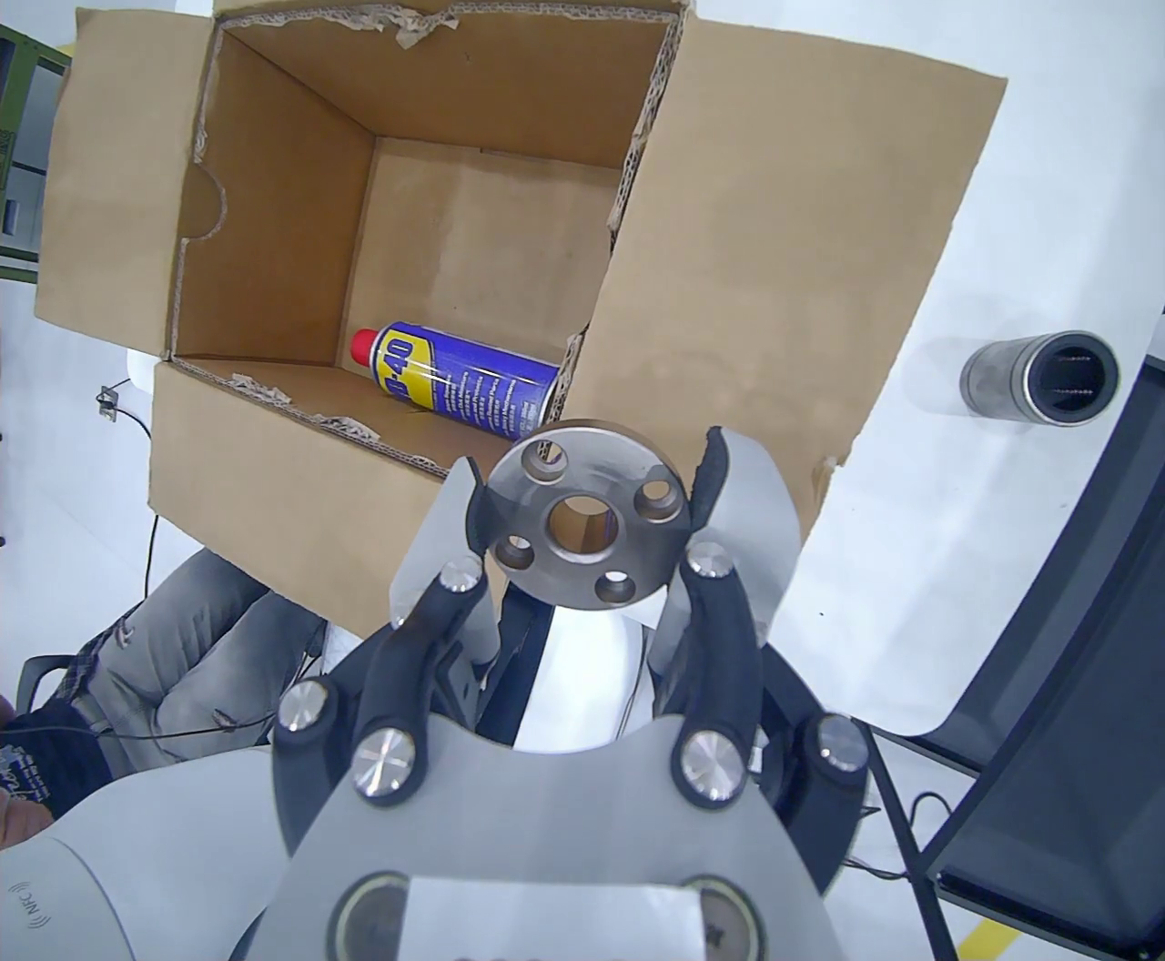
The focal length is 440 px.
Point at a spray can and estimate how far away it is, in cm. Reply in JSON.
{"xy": [491, 389], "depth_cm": 31.5}
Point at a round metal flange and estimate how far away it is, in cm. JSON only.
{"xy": [592, 521], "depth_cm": 12.3}
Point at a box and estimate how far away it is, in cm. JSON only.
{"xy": [265, 181], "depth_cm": 31.4}
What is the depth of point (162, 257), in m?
0.280
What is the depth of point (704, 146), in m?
0.170
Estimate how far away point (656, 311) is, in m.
0.186
